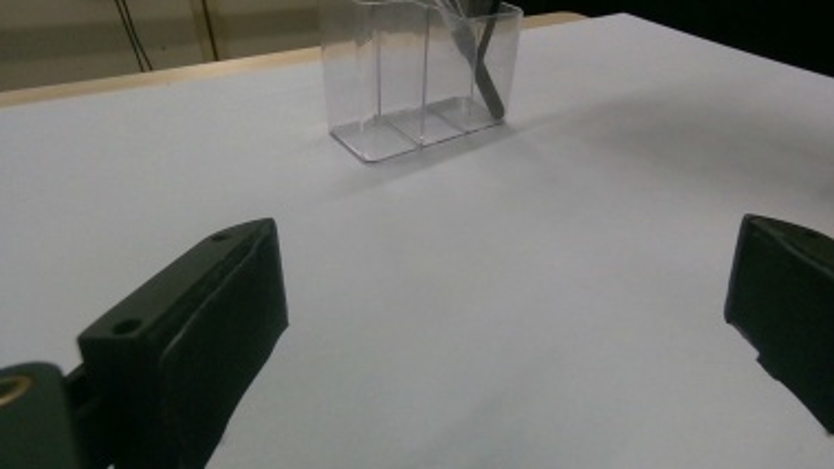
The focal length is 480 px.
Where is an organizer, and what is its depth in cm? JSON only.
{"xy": [417, 58], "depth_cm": 28.8}
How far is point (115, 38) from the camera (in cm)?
121.4
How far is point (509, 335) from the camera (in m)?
0.208
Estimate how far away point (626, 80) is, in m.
0.473
